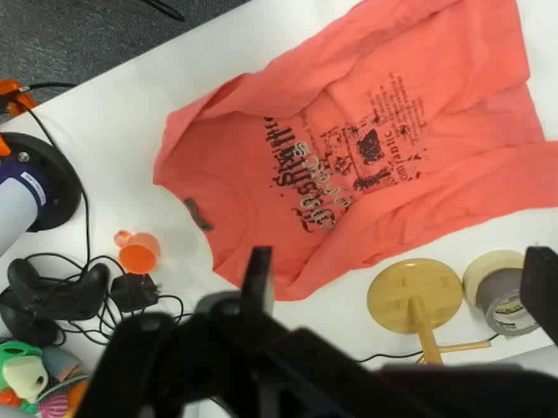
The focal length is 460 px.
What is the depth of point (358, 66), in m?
0.612
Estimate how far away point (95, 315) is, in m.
0.773
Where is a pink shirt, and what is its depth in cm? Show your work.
Position in the image: (370, 146)
Edges: (181, 199), (528, 73)
Size in the image = sqrt((528 - 181)^2 + (199 - 73)^2) = 369 px
Physical size: about 51.8 cm
Depth = focal length * physical size / size in the image = 460 * 51.8 / 369 = 64.6 cm
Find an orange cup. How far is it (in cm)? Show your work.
Position in the image: (138, 244)
Edges: (133, 273), (138, 233)
Size in the image = sqrt((138 - 133)^2 + (273 - 233)^2) = 40 px
Physical size: about 6.4 cm
Depth = focal length * physical size / size in the image = 460 * 6.4 / 40 = 73.6 cm
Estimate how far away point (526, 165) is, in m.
0.676
